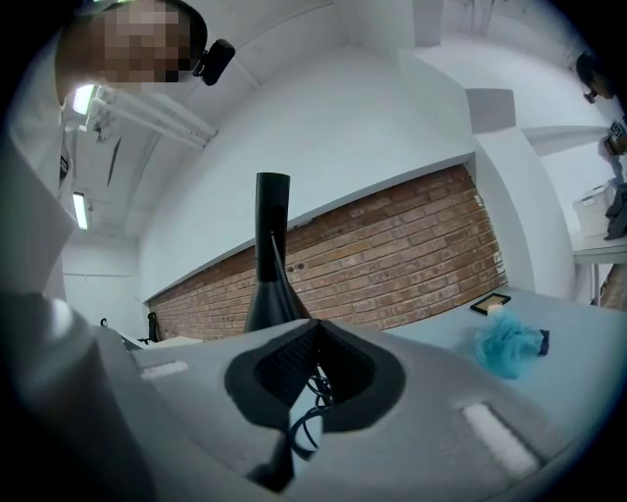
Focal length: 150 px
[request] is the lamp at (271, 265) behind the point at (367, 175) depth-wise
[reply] No
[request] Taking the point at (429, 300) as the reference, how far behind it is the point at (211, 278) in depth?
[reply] 54.6 cm
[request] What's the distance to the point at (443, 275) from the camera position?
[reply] 56.2 cm
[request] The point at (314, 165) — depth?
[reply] 70.3 cm
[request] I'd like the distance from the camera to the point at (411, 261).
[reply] 62.5 cm
